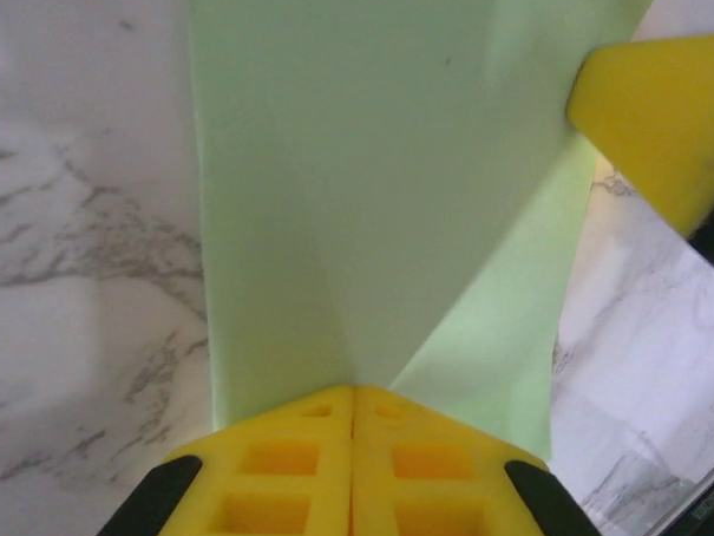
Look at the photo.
hey which is further back, the spot at pixel <464, 326> or the spot at pixel <187, 198>
Answer in a sentence. Between the spot at pixel <464, 326> and the spot at pixel <187, 198>, the one lying at greater depth is the spot at pixel <464, 326>.
Report the depth value at the spot at pixel <130, 328>. Give it in centimetres. Answer in a sentence. The camera depth at the spot at pixel <130, 328> is 6.2 cm.
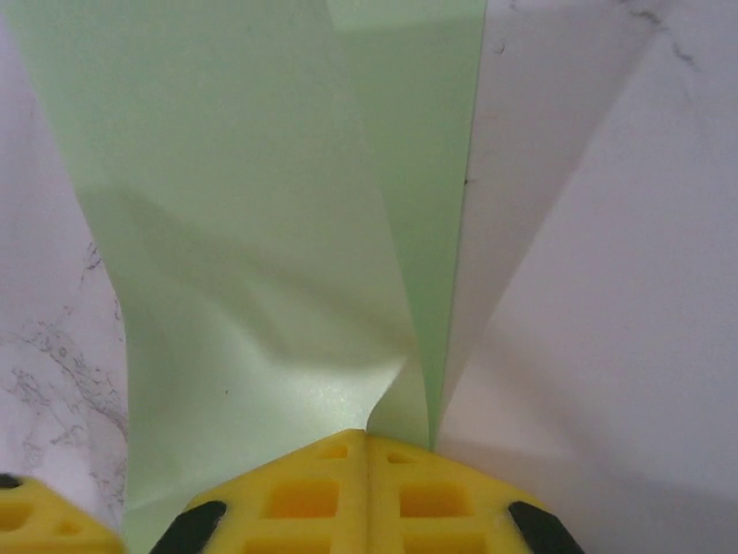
hey which is further back, the spot at pixel <272, 367> or the spot at pixel <524, 440>
Answer in a sentence. Between the spot at pixel <272, 367> and the spot at pixel <524, 440>, the one lying at greater depth is the spot at pixel <272, 367>.
Report the depth value at the spot at pixel <220, 111>. Give it in centimetres. Answer in a sentence. The camera depth at the spot at pixel <220, 111> is 8.7 cm.
